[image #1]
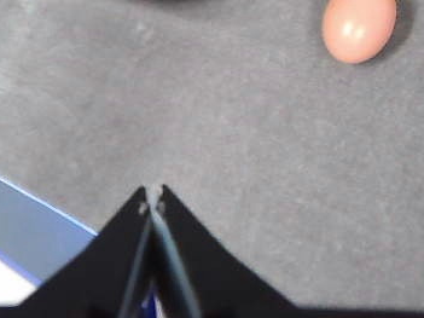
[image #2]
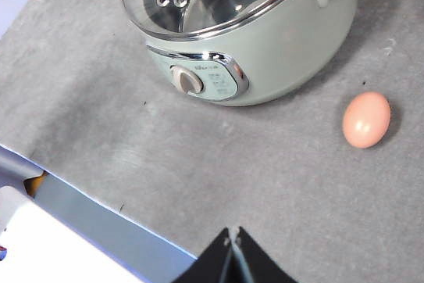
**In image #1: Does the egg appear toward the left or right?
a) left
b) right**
b) right

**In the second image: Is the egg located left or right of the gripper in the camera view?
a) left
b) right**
b) right

